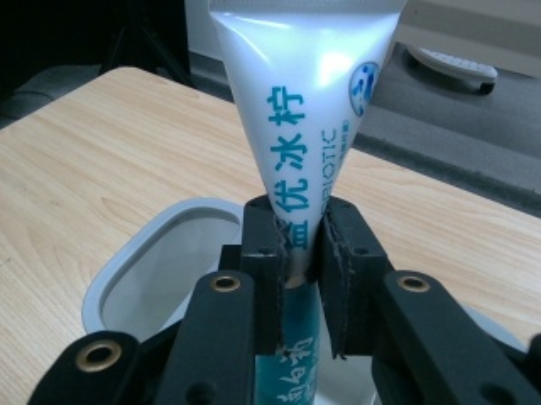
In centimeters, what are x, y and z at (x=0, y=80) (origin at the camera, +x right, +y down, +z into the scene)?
(-91.8, -41.7, 122.1)

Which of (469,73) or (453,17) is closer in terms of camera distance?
(453,17)

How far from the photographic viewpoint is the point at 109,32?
141.2cm

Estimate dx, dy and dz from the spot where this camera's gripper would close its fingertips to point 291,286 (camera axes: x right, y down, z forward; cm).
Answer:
(-0.1, 1.3, -1.7)

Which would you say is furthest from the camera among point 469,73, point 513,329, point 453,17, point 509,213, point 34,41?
point 469,73

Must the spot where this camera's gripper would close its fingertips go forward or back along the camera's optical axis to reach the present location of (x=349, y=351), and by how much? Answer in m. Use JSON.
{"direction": "back", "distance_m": 0.032}

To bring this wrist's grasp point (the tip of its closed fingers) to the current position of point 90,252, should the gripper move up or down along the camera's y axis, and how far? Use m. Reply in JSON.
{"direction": "down", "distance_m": 0.029}

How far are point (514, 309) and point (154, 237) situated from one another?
0.822 ft

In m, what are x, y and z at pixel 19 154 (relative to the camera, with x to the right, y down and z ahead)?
(-0.237, -0.046, 0.340)

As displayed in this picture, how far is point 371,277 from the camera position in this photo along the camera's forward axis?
77 mm

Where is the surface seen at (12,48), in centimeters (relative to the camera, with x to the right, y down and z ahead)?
(-85.9, -51.6, 119.7)

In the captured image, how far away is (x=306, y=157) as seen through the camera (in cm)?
8.4

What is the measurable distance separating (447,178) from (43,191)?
119.3cm

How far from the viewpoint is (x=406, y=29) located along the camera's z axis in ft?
3.750

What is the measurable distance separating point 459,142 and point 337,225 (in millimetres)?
1435

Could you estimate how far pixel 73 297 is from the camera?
0.246 m

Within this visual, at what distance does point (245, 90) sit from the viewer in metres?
0.080

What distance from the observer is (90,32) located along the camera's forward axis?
1370mm

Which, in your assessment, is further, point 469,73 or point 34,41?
point 469,73

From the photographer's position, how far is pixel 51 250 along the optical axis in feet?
0.887

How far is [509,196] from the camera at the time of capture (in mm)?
1170

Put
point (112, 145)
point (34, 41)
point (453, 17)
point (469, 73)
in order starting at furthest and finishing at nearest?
point (469, 73), point (34, 41), point (453, 17), point (112, 145)

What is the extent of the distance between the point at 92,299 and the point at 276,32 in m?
0.108

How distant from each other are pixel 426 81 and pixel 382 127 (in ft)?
1.425

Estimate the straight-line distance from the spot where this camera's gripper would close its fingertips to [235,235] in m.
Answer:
0.060

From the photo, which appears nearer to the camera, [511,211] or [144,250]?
[144,250]

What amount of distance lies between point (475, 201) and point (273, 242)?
1.001ft
